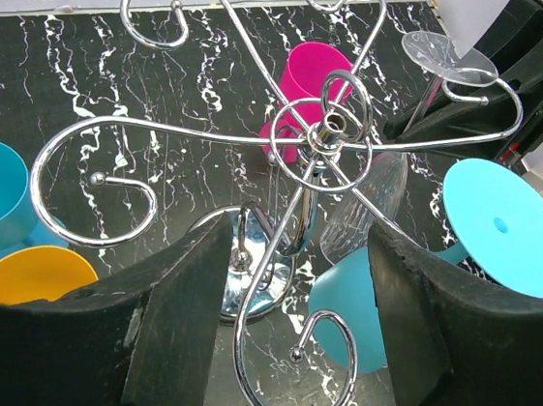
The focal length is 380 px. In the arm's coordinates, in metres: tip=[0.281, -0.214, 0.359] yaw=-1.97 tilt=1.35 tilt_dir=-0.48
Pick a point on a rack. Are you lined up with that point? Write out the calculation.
Rack: at (319, 142)
Where the gripper would land, going straight down: (206, 318)
Gap right in the picture ≈ 0.019 m
Gap up in the picture ≈ 0.056 m
Picture right, in the arm's axes = (cos(yaw), sin(yaw)) = (cos(-1.97), sin(-1.97)) = (-0.389, -0.921)
Picture up, in the arm's axes = (-sin(yaw), cos(yaw)) = (0.921, -0.389)
Move = gap right * picture right + gap up * picture up = 0.019 * (-0.389, -0.921) + 0.056 * (0.921, -0.389) = (0.044, -0.039) m
Target = tip + move = (0.281, -0.214) + (0.044, -0.039) = (0.325, -0.253) m
Distance to move = sqrt(0.044^2 + (-0.039)^2) = 0.059 m
Lined up (within 0.02 m)? 0.059 >= 0.02, so no
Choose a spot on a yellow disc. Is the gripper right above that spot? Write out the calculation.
Yellow disc: at (37, 273)
Where the gripper would land, going straight down: (206, 318)
Gap right in the picture ≈ -0.147 m
Gap up in the picture ≈ 0.015 m
Picture right, in the arm's axes = (cos(yaw), sin(yaw)) = (cos(-1.97), sin(-1.97)) = (-0.389, -0.921)
Picture up, in the arm's axes = (-sin(yaw), cos(yaw)) = (0.921, -0.389)
Move = gap right * picture right + gap up * picture up = -0.147 * (-0.389, -0.921) + 0.015 * (0.921, -0.389) = (0.071, 0.130) m
Target = tip + move = (0.281, -0.214) + (0.071, 0.130) = (0.352, -0.084) m
Distance to move = sqrt(0.071^2 + 0.130^2) = 0.148 m
Lined up (within 0.02 m)? 0.148 >= 0.02, so no
